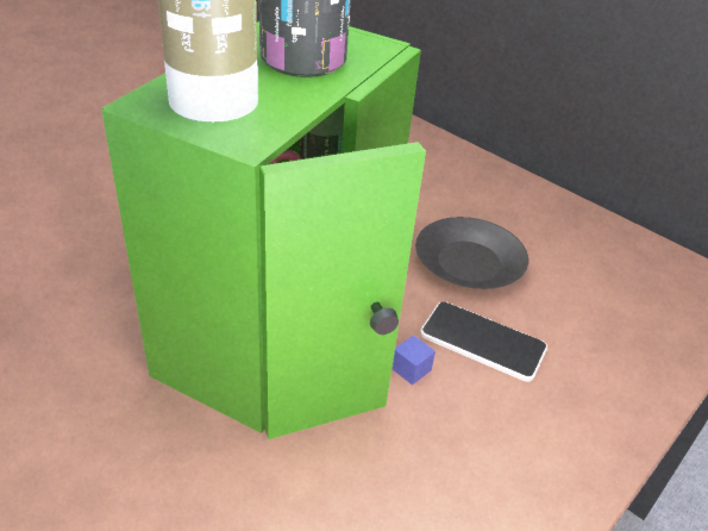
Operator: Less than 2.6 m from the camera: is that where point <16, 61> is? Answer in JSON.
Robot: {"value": true}
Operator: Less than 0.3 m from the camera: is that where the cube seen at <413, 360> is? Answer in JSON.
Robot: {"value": false}
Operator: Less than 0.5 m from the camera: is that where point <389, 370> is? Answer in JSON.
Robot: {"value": false}
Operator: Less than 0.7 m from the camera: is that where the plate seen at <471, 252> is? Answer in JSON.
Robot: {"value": false}
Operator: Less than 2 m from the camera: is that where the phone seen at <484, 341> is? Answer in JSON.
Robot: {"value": true}
